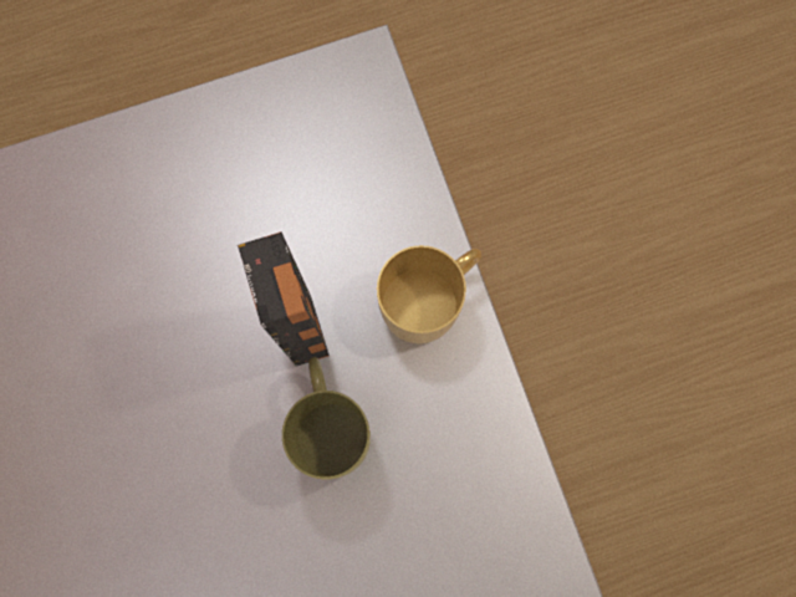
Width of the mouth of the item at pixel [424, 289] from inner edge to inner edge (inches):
3
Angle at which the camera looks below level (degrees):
79
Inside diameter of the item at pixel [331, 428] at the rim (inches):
3
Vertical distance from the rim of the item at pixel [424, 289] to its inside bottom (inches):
3
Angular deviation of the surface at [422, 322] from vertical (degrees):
90
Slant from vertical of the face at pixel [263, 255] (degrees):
90
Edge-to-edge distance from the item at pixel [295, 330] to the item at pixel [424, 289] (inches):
2
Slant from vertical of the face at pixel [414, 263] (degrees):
3
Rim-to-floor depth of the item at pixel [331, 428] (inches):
4
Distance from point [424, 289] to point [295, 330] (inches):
9
